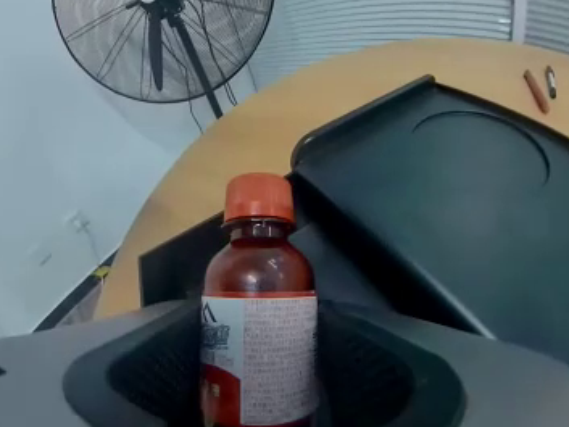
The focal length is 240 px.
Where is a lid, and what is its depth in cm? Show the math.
Position in the image: (255, 194)
Endpoints: (226, 197), (290, 197)
Apparent size = 290 − 226 = 64 px
Actual size ≈ 2.7 cm
Distance = focal length × actual size / apparent size = 240 × 2.7 / 64 = 10.1 cm
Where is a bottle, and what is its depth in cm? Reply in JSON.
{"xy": [260, 389], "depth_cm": 6.9}
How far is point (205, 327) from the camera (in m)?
0.08
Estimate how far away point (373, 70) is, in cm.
40.8
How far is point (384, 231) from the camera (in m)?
0.10
